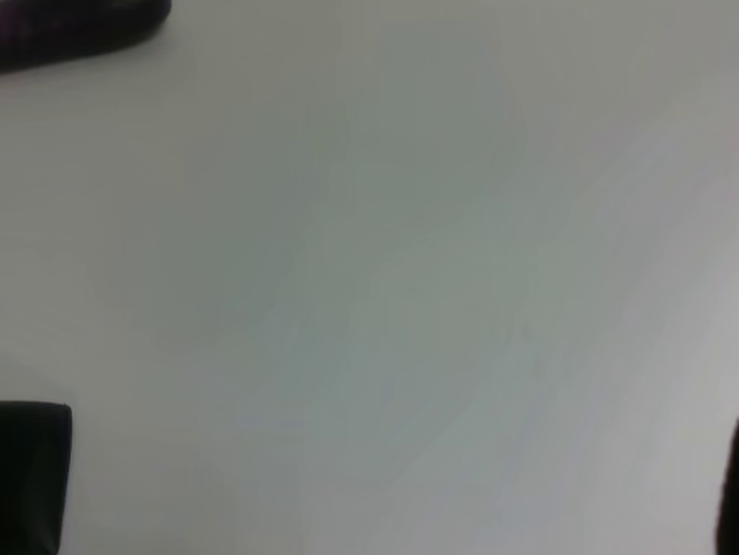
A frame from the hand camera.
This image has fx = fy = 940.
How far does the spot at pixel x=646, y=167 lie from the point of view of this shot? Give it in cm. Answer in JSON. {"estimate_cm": 48.7}
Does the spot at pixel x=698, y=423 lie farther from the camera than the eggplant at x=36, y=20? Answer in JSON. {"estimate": false}
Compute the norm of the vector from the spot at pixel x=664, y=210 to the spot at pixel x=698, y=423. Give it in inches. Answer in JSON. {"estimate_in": 4.6}
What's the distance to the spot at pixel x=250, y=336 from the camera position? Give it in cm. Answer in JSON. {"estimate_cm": 43.0}
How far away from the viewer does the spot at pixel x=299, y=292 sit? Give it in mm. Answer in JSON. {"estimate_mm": 444}
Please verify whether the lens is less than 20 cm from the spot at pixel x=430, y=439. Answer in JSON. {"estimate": false}
